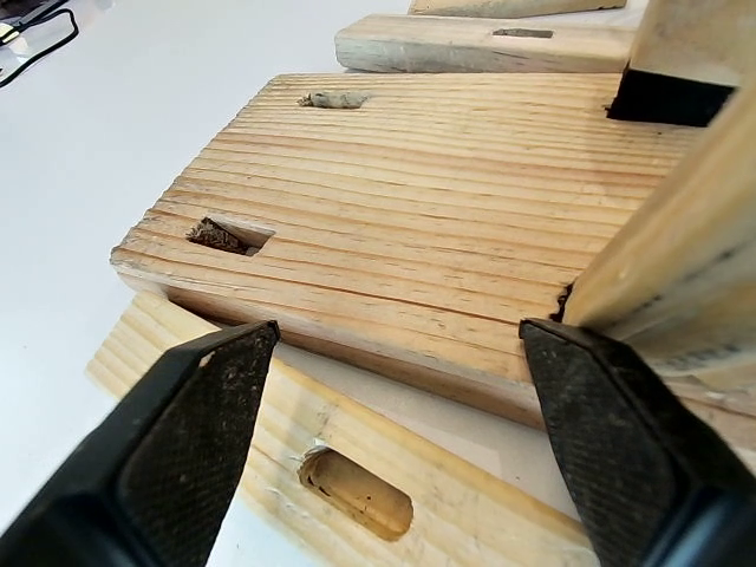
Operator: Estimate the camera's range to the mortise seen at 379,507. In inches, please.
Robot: That's 3.8 inches.
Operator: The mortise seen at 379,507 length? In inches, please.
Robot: I make the mortise seen at 379,507 about 1.3 inches.
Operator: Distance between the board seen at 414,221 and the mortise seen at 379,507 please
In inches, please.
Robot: About 3.6 inches apart.
